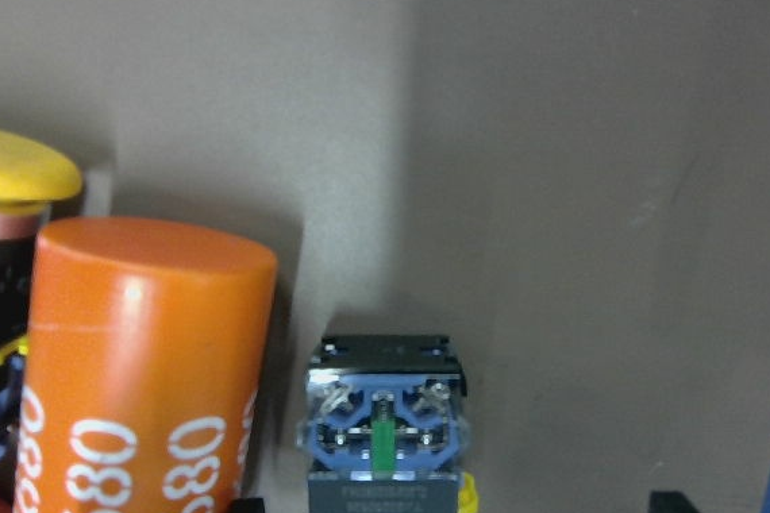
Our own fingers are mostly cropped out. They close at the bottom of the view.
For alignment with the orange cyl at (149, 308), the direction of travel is left.
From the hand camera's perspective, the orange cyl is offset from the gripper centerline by 5.8 centimeters up.
